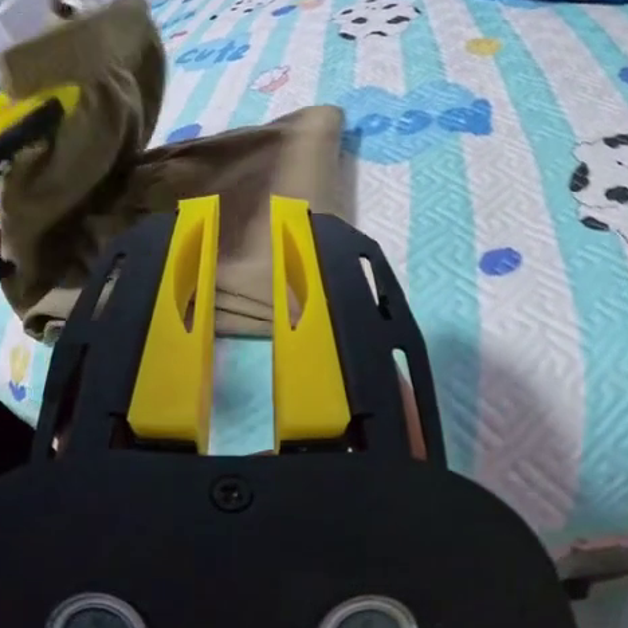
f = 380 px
Input: what is distance of pixel (451, 210) to the camera
Output: ~34.0 cm
Input: what depth is pixel (342, 470) at
Output: ~5.9 cm
Input: how far away is pixel (282, 20) from the camera in this shot
Output: ~66.4 cm
Input: From where this photo was taken, how far away is pixel (533, 298)?
Output: ~27.9 cm
Input: Looking at this photo, what's the depth of pixel (251, 35)?
Output: ~66.2 cm
